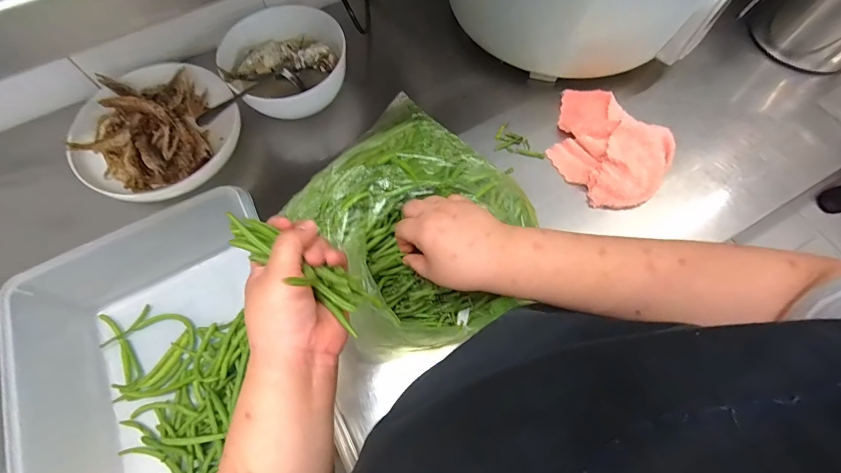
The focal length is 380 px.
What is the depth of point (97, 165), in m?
0.521
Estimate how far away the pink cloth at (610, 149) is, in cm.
54.1
